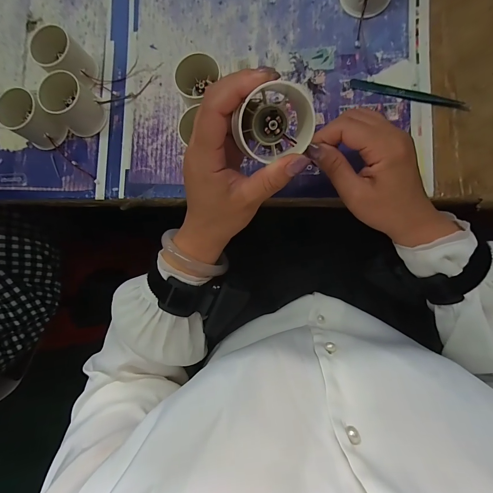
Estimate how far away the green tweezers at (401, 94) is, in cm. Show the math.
Opposite edges: (350, 83), (467, 106)
Actual size parallel to the image plane ≈ 13.4 cm
Size in the image = √((467 - 350)² + (106 - 83)²) = 119 px
Focal length ≈ 280 px
Depth = focal length × actual size / size in the image = 280 × 13.4 / 119 = 31.5 cm
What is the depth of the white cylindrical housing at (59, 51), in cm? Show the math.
Opposite edges: (35, 31), (93, 85)
Actual size parallel to the image plane ≈ 9.6 cm
Size in the image = √((93 - 35)² + (85 - 31)²) = 79 px
Depth = focal length × actual size / size in the image = 280 × 9.6 / 79 = 34.0 cm
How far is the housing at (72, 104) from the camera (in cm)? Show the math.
Opposite edges: (43, 79), (100, 131)
Actual size parallel to the image plane ≈ 9.2 cm
Size in the image = √((100 - 43)² + (131 - 79)²) = 77 px
Depth = focal length × actual size / size in the image = 280 × 9.2 / 77 = 33.5 cm
